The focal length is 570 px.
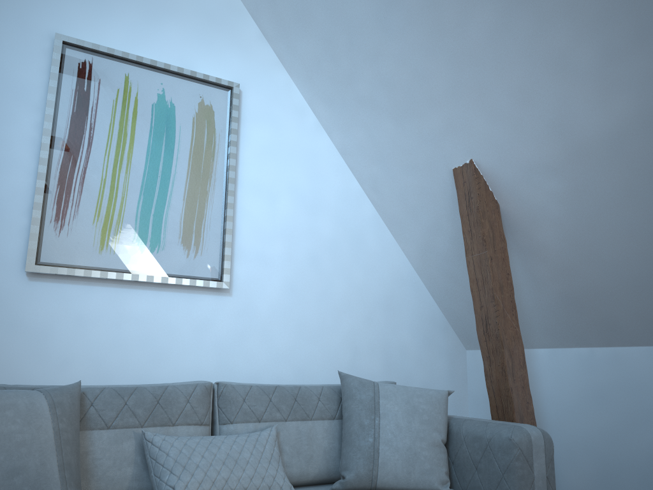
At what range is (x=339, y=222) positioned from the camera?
3.48 metres

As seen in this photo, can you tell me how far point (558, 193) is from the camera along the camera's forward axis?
264 centimetres

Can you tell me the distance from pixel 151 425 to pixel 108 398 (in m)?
0.18

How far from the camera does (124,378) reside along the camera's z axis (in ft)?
8.85

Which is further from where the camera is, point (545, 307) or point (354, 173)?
point (354, 173)

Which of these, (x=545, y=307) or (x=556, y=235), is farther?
(x=545, y=307)

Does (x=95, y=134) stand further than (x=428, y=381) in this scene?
No

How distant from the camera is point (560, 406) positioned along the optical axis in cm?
316

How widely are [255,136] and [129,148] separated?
0.74 metres

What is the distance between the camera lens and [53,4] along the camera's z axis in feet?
9.28

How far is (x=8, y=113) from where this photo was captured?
264 cm

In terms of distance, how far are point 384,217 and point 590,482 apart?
6.11 feet

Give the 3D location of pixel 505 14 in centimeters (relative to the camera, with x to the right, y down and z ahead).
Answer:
(74, -95, 233)

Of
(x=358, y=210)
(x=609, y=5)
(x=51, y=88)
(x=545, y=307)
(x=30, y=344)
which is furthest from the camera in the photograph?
(x=358, y=210)

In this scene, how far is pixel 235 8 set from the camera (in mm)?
3367

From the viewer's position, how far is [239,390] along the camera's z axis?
7.72 ft

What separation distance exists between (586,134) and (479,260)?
2.60ft

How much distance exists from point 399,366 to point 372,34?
6.42 feet

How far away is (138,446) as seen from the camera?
2.03 meters

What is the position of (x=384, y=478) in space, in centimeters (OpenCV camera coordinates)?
(23, 92, 223)

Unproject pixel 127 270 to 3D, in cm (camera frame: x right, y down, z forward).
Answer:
(-97, 12, 276)

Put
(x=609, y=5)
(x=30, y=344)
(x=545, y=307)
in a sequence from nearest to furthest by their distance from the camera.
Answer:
1. (x=609, y=5)
2. (x=30, y=344)
3. (x=545, y=307)

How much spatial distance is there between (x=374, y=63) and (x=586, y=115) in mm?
1112
